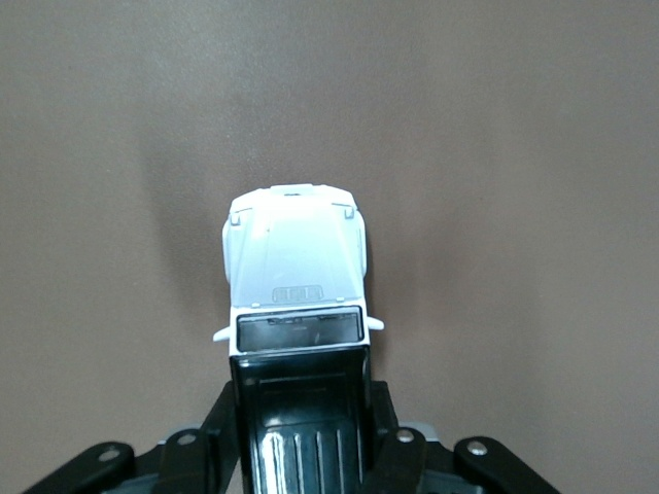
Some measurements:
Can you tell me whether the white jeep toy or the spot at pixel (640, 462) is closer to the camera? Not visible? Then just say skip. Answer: It looks like the white jeep toy is nearer.
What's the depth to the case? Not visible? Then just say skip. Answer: skip
